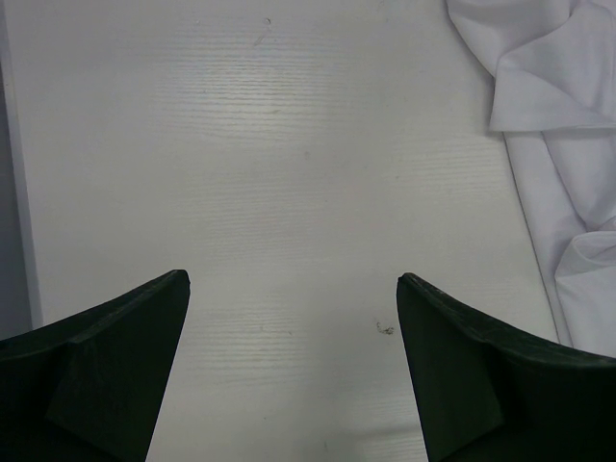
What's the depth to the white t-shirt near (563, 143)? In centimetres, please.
30.8
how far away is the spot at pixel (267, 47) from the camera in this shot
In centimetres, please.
29.1
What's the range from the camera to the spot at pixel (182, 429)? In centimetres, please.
32.3
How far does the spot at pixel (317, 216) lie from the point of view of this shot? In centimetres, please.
30.9
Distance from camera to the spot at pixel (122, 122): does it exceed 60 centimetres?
Nope.
